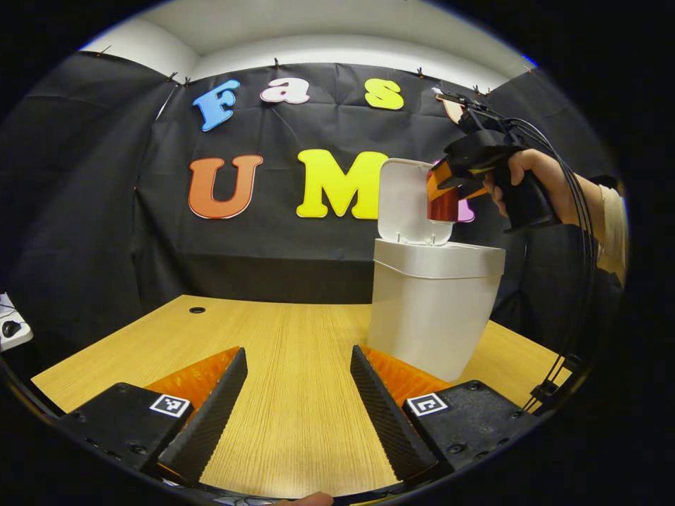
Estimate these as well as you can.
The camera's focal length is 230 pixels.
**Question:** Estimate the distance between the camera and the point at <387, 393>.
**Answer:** Roughly 8.9 cm

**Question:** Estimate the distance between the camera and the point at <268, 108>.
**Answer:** Roughly 73.9 cm

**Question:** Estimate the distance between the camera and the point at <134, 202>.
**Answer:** Roughly 57.5 cm

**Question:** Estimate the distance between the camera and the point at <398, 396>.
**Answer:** Roughly 8.7 cm

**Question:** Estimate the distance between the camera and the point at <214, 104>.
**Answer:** Roughly 66.8 cm

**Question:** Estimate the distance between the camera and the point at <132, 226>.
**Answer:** Roughly 58.0 cm

